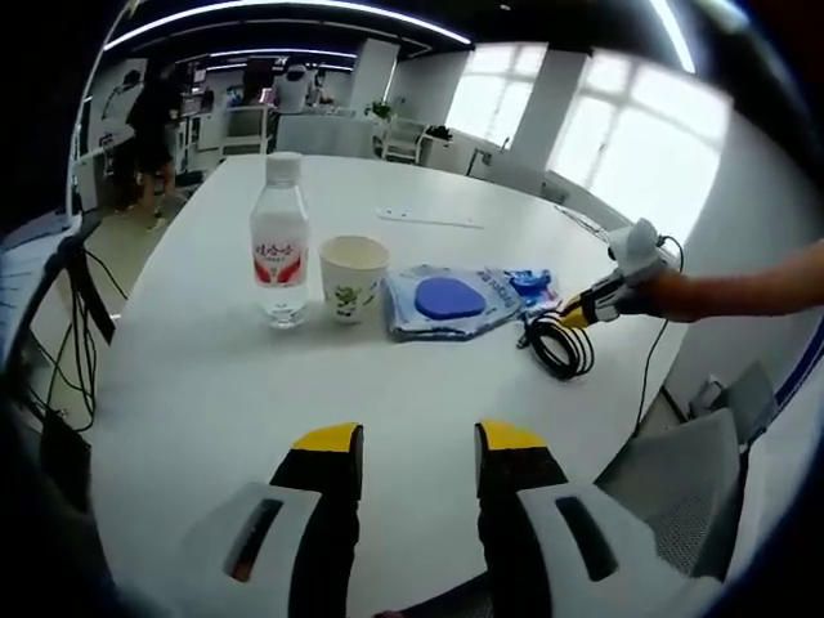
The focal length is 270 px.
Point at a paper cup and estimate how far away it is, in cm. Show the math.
Pixel: (348, 305)
Endpoints: (354, 236), (354, 322)
Size in pixels = 322 − 236 = 86 px
True size ≈ 9.6 cm
Distance from the camera = focal length × true size ÷ size in pixels = 270 × 9.6 ÷ 86 = 30.1 cm
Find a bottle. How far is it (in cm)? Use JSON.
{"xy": [278, 215], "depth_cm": 18.9}
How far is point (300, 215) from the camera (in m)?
0.203
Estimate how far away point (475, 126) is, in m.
3.342
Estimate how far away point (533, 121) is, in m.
2.437
